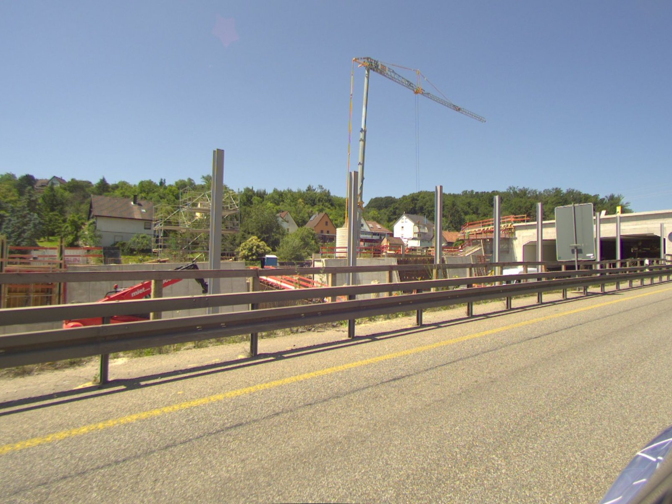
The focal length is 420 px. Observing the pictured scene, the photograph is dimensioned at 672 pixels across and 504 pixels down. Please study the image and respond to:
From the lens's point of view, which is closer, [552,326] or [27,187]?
[552,326]

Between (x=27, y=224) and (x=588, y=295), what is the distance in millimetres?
53798

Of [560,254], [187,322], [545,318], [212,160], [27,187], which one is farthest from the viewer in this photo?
[27,187]

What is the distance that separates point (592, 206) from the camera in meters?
15.7

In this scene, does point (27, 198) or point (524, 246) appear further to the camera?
point (524, 246)

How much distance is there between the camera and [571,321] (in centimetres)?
916

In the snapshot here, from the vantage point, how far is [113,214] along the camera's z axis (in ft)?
247

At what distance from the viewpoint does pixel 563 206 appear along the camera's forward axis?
1632 centimetres

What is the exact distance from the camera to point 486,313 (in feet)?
33.5

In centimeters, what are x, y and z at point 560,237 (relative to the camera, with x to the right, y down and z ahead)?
(858, -52, 1645)

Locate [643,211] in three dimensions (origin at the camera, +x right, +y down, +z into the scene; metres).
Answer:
(35.40, -4.57, 49.97)

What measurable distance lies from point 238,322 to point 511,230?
5026cm

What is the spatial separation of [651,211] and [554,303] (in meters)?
47.9

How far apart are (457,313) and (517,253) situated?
55.2 metres

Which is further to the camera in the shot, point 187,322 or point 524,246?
point 524,246

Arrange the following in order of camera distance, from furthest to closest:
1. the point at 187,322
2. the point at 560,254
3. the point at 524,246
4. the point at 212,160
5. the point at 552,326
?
the point at 524,246, the point at 187,322, the point at 560,254, the point at 212,160, the point at 552,326

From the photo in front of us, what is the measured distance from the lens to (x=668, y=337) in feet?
24.6

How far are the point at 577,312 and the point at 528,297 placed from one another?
332cm

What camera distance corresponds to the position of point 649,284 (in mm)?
20229

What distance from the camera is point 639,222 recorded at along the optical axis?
50.5 m

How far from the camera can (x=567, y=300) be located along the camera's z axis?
1330cm

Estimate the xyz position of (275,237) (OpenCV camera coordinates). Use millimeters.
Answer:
(-11259, -2688, 76460)

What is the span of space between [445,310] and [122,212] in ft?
262
